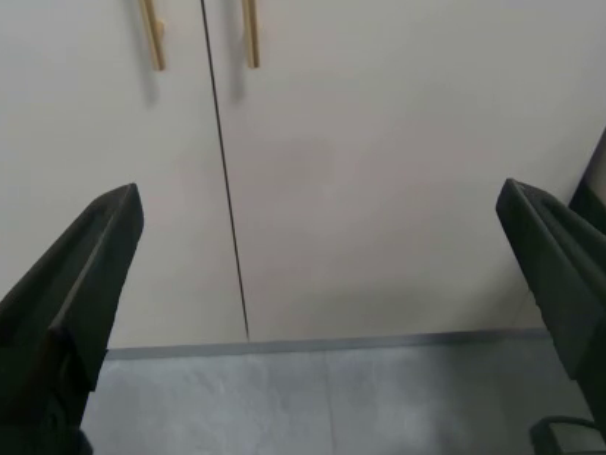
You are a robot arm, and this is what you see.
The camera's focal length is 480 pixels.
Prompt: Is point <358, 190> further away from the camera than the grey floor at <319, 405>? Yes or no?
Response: no

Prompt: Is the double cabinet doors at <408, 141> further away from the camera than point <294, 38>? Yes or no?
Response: yes

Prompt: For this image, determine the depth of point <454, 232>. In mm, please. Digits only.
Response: 557

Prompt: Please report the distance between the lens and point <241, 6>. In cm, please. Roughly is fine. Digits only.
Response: 37

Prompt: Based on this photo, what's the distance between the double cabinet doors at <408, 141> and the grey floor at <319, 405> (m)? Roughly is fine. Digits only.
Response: 0.45

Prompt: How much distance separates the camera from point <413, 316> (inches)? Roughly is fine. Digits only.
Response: 26

